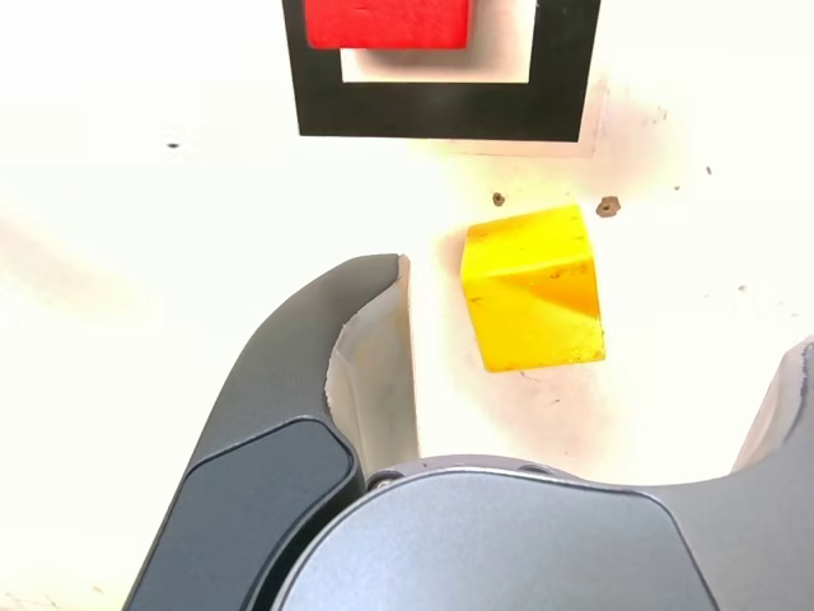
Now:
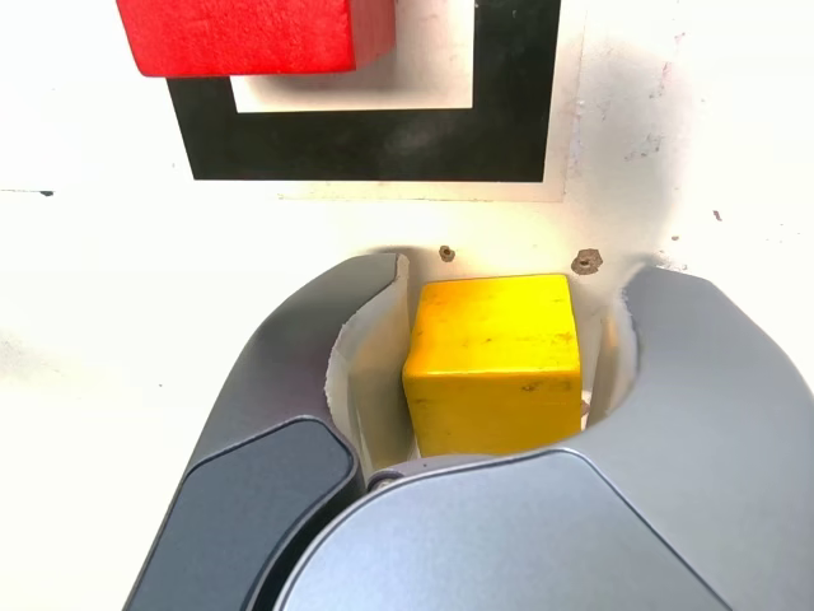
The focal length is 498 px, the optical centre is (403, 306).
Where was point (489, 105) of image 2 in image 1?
[540, 80]
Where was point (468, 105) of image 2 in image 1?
[525, 80]
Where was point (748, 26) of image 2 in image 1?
[735, 26]
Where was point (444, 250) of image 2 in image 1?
[496, 196]
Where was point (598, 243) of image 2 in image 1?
[617, 191]
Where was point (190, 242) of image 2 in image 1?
[288, 188]
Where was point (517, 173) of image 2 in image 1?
[558, 135]
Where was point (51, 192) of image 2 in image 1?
[177, 144]
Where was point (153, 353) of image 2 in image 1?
[241, 285]
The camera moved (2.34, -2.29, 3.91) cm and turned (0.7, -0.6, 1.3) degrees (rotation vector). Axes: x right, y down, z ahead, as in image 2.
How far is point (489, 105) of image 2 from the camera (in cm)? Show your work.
Match in image 1: (540, 80)
Lens distortion: small
With the camera's turn undone = (540, 80) rotated by (-0.7, 0.6, -1.3) degrees = (540, 84)
Parallax in x = 540 - 489 = 51 px
Pixels from centre = 540 - 403 = 137 px
Depth = (focal length * move right - pixels from centre * move ahead) / parallax = (498 * 2.34 - 137 * 3.91) / 51 = (1165.32 - 535.67) / 51 = 629.65 / 51 = 12.3 cm
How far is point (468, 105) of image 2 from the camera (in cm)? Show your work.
Match in image 1: (525, 80)
Lens distortion: small
With the camera's turn undone = (525, 80) rotated by (-0.7, 0.6, -1.3) degrees = (525, 84)
Parallax in x = 525 - 468 = 57 px
Pixels from centre = 525 - 403 = 122 px
Depth = (focal length * move right - pixels from centre * move ahead) / parallax = (498 * 2.34 - 122 * 3.91) / 57 = (1165.32 - 477.02) / 57 = 688.3 / 57 = 12.1 cm
